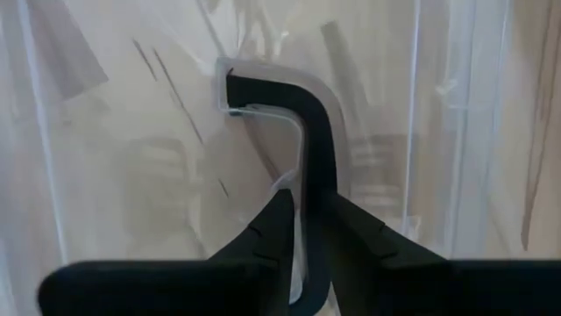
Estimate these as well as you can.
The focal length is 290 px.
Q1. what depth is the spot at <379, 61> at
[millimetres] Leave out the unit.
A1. 99

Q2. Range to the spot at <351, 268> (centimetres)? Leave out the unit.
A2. 7.1

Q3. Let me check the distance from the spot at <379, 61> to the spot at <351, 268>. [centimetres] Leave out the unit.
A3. 7.0

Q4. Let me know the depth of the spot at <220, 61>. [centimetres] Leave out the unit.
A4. 9.5

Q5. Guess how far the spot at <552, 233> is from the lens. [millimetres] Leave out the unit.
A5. 115

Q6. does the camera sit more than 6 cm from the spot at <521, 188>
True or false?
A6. true

